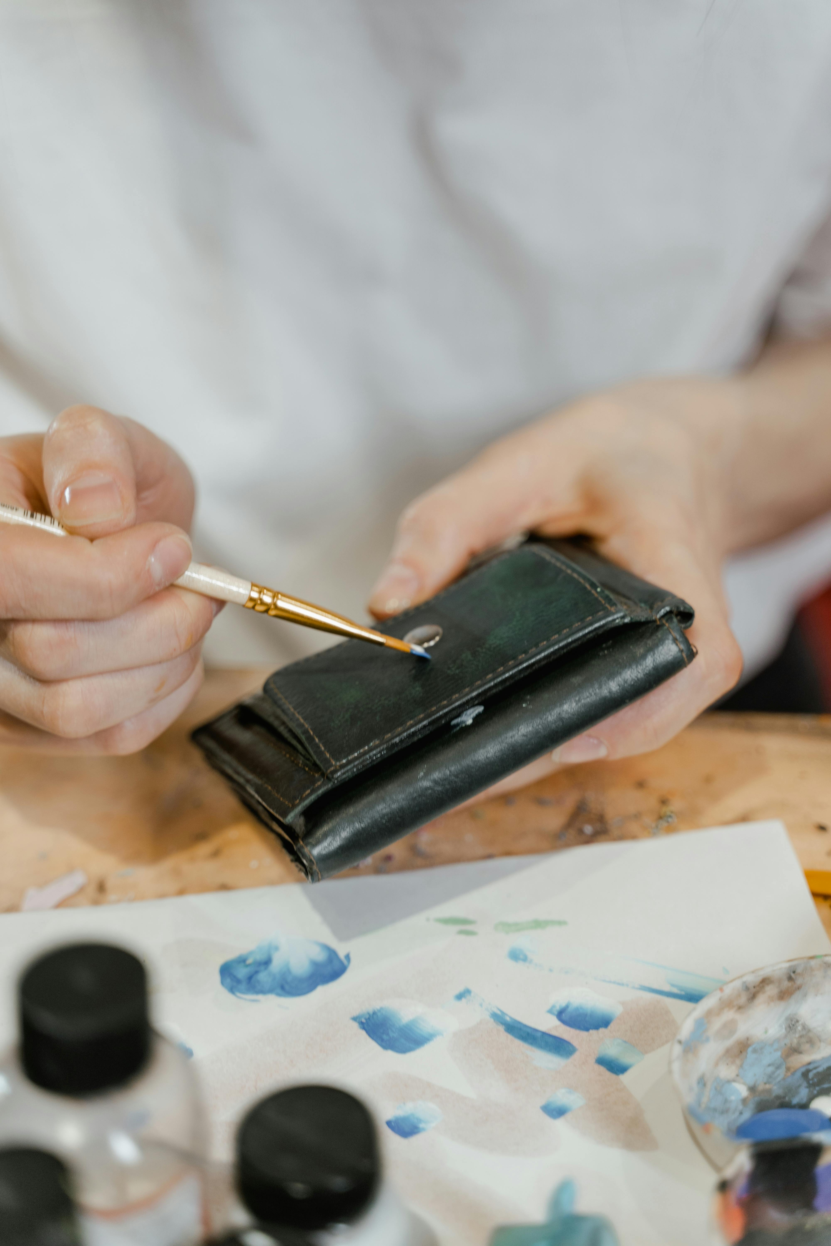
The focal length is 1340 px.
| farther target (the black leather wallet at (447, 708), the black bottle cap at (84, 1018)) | the black leather wallet |
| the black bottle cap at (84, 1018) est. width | 26 millimeters |
